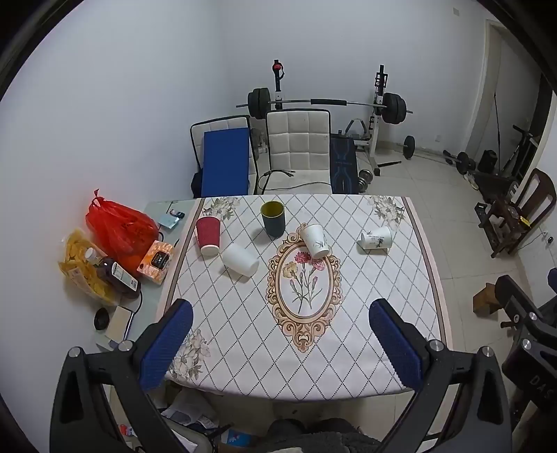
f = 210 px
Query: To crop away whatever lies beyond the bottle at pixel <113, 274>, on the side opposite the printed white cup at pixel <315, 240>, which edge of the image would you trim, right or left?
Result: left
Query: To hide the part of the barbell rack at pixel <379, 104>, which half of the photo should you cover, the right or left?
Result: right
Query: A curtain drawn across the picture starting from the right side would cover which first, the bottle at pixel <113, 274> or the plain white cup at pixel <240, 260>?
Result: the plain white cup
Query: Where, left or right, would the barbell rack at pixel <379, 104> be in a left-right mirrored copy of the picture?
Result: left
